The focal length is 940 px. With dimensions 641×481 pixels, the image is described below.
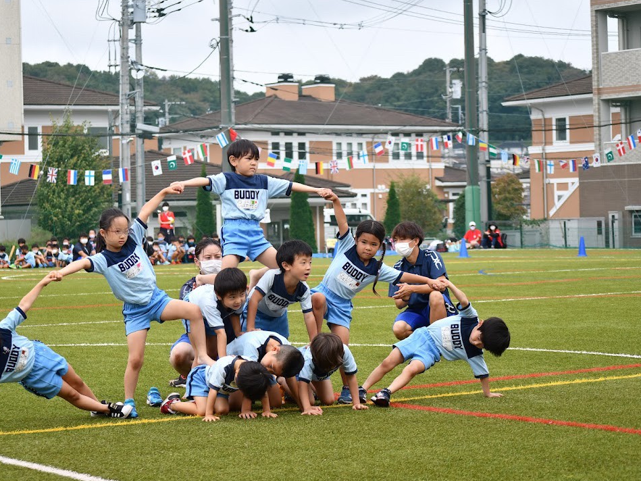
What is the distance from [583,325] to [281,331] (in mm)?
5897

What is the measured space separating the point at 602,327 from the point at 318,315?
18.2 ft

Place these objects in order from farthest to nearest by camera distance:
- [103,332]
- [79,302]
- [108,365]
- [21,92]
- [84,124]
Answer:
[84,124] → [21,92] → [79,302] → [103,332] → [108,365]

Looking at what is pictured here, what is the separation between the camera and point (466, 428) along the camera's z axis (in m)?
6.47

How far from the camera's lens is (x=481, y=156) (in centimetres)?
4483

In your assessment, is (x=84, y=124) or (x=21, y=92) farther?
(x=84, y=124)

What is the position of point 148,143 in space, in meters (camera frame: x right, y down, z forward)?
(-14.19, -8.02, 77.67)

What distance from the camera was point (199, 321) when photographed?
8.04 meters

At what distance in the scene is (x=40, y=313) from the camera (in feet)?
53.9

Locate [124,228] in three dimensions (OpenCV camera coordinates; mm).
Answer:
(-1633, -104, 7828)

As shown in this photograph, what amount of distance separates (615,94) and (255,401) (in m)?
39.3

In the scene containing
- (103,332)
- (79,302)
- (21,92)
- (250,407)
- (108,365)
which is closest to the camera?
(250,407)

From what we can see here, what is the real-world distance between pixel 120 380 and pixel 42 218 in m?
40.7

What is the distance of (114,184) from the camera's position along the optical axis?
51062 millimetres

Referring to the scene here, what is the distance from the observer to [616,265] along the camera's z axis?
1001 inches

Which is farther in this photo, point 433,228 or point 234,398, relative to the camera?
point 433,228

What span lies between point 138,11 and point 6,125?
8698 millimetres

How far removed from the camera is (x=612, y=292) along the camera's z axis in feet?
58.2

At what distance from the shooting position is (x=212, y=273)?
379 inches

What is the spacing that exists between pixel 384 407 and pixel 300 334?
5655mm

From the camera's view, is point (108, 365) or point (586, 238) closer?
point (108, 365)

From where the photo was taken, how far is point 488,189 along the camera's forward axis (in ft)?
149

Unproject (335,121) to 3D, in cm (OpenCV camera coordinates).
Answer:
(111, -892, 7057)
